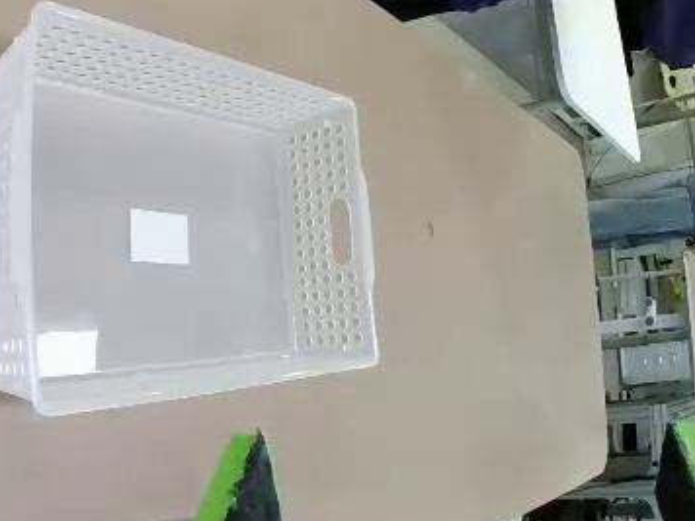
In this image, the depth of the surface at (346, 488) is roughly 59.9 cm.
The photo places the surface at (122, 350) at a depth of 44.4 cm.
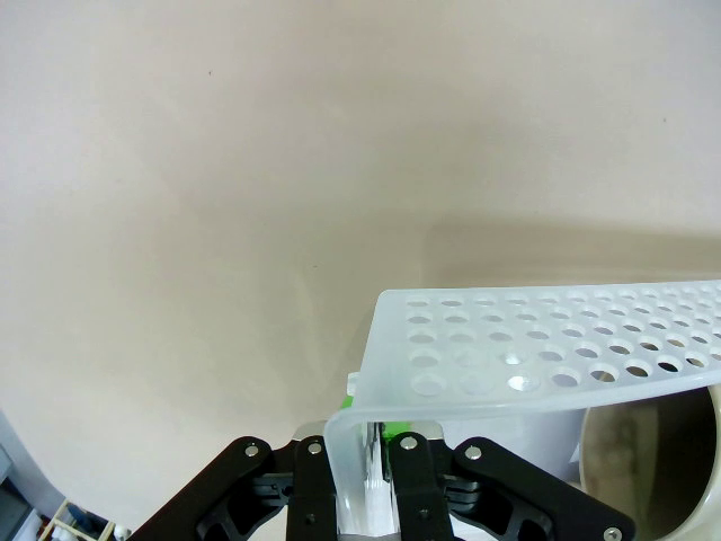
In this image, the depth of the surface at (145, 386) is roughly 22.4 cm.
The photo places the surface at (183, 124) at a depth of 15.0 cm.
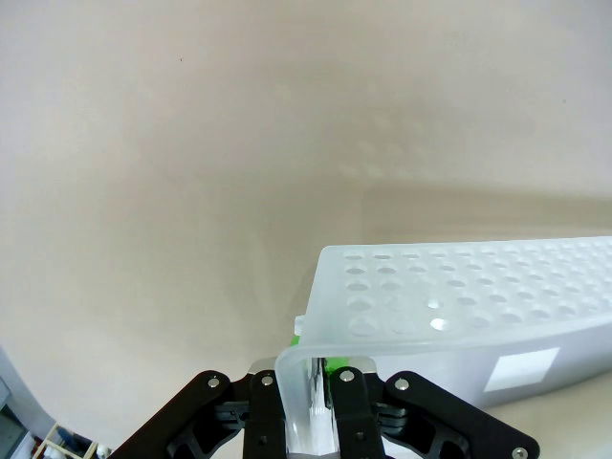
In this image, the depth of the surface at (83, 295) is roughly 21.8 cm.
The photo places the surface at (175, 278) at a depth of 19.5 cm.
